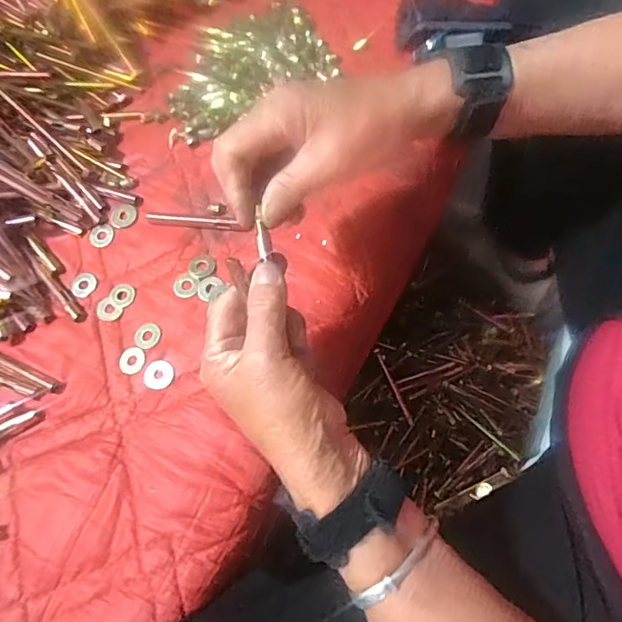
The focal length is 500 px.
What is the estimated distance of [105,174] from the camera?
1.491ft

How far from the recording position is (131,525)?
35.2 cm

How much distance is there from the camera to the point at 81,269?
1.419 feet

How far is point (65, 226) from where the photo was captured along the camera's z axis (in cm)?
44.3

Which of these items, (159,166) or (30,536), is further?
(159,166)

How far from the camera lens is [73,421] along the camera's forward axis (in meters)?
0.38

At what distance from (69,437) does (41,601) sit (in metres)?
0.11

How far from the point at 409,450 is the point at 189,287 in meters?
0.38

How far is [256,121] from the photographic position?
279mm

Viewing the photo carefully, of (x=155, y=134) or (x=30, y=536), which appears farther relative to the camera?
(x=155, y=134)

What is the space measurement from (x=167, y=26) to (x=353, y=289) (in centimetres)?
34.8

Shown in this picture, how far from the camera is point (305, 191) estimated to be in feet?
0.98

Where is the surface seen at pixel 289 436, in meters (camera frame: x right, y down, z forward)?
(-0.012, 0.068, 0.271)

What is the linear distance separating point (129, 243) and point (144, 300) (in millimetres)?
58

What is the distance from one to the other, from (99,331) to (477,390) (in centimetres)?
47.7

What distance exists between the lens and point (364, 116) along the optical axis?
0.28 m

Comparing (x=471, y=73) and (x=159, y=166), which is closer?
(x=471, y=73)

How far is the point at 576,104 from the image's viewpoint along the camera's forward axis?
0.30 m

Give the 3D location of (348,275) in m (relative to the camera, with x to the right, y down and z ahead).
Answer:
(0.030, -0.029, 0.405)

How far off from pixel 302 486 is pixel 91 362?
0.723ft

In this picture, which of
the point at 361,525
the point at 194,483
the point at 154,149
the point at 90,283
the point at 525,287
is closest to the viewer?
the point at 361,525

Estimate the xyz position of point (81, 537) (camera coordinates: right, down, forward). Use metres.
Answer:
(-0.161, 0.160, 0.353)

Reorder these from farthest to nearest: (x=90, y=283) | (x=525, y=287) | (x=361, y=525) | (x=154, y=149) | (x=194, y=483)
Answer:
(x=525, y=287), (x=154, y=149), (x=90, y=283), (x=194, y=483), (x=361, y=525)
